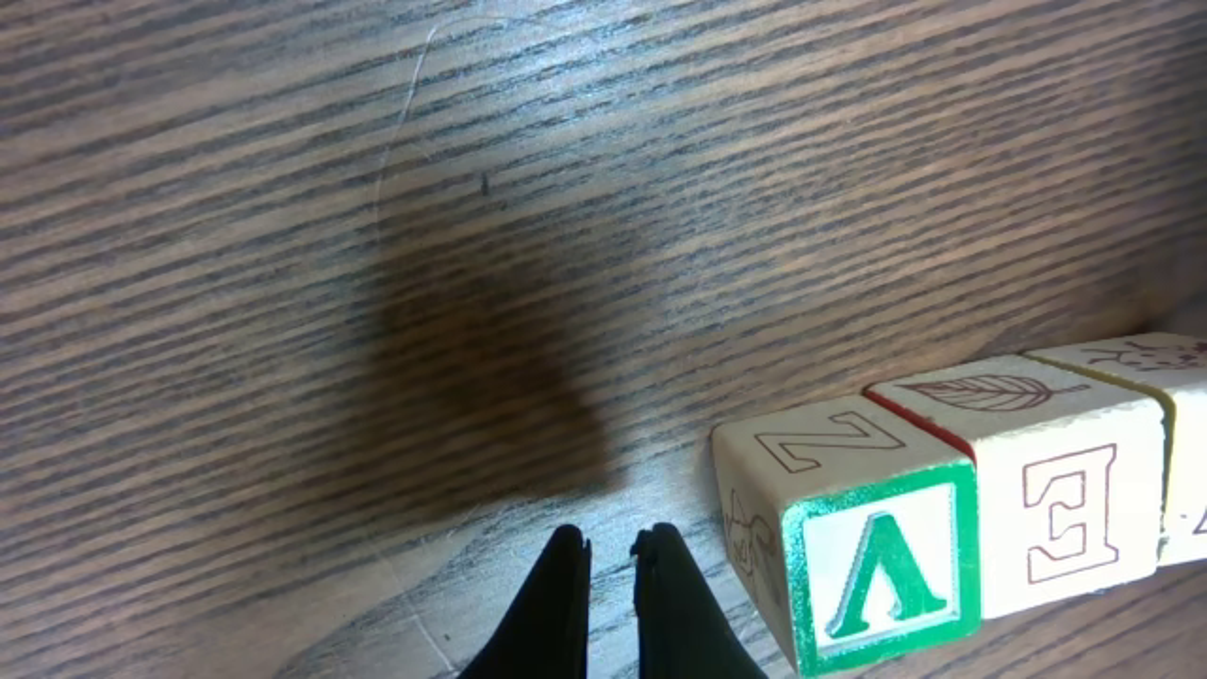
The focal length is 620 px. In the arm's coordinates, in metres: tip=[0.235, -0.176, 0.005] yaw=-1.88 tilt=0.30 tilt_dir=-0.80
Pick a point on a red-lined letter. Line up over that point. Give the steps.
Red-lined letter: pixel (1066, 498)
Going straight down, the gripper lands at: (587, 508)
Offset right in the picture: about 0.068 m
Offset up in the picture: about 0.012 m
Picture right, in the arm's axes = (cos(yaw), sin(yaw)) = (cos(-1.88), sin(-1.88)) = (-0.304, -0.953)
Picture up, in the arm's axes = (-sin(yaw), cos(yaw)) = (0.953, -0.304)
Move = offset right * picture right + offset up * picture up = 0.068 * (-0.304, -0.953) + 0.012 * (0.953, -0.304) = (-0.009, -0.068) m
Goal = tip + move = (0.235, -0.176) + (-0.009, -0.068) = (0.226, -0.244) m
Distance to move = sqrt((-0.009)^2 + (-0.068)^2) = 0.069 m
Lined up before the move (within 0.02 m)? 0.069 >= 0.02, so no
